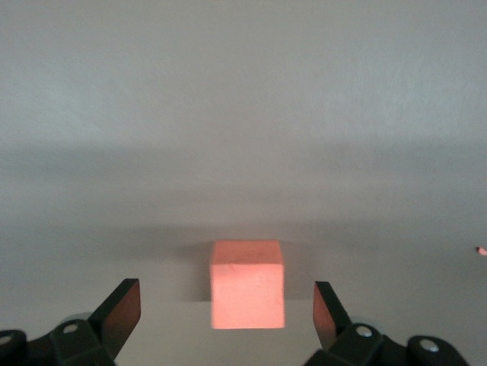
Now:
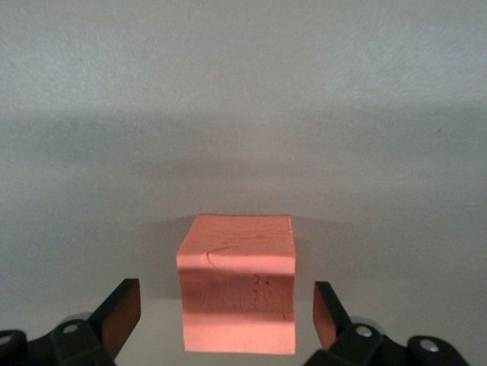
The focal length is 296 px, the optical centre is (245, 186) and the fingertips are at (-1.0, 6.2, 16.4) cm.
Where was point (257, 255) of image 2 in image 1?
[260, 263]
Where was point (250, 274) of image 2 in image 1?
[256, 275]
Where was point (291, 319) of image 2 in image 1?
[282, 304]
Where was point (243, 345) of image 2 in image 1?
[251, 323]
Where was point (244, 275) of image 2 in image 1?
[253, 276]
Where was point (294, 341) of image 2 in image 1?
[283, 319]
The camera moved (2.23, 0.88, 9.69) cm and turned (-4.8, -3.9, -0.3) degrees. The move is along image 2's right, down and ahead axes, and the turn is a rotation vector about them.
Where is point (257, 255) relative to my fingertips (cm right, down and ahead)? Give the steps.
In image 1: (260, 263)
Lens distortion: small
Without the rotation = (260, 263) rotated by (4.8, 3.9, 0.3) degrees = (280, 238)
Disparity in x = 280 - 257 = 23 px
Pixels from centre = 280 - 245 = 35 px
Depth = (focal length × move right - pixels from centre × move ahead) / disparity = (296 × 2.23 - 35 × 9.69) / 23 = (660.08 - 339.15) / 23 = 320.93 / 23 = 14.0 cm
Right of the camera = (x - centre x) × depth / focal length = (257 - 245) × 14.0 / 296 = 0.6 cm
Down from the camera = (y - centre y) × depth / focal length = (255 - 186) × 14.0 / 296 = 3.3 cm
From the fingertips = (right, down, depth) - fingertips = (0.6, 3.3, 14.0) - (-1.0, 6.2, 16.4) = (1.6, -2.9, -2.4) cm
Between the fingers? no
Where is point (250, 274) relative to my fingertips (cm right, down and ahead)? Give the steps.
In image 1: (256, 275)
Lens distortion: small
Without the rotation = (256, 275) rotated by (4.8, 3.9, 0.3) degrees = (275, 249)
Disparity in x = 275 - 250 = 25 px
Pixels from centre = 275 - 245 = 30 px
Depth = (focal length × move right - pixels from centre × move ahead) / disparity = (296 × 2.23 - 30 × 9.69) / 25 = (660.08 - 290.7) / 25 = 369.38 / 25 = 14.8 cm
Right of the camera = (x - centre x) × depth / focal length = (250 - 245) × 14.8 / 296 = 0.2 cm
Down from the camera = (y - centre y) × depth / focal length = (274 - 186) × 14.8 / 296 = 4.4 cm
From the fingertips = (right, down, depth) - fingertips = (0.2, 4.4, 14.8) - (-1.0, 6.2, 16.4) = (1.2, -1.8, -1.6) cm
Between the fingers? no
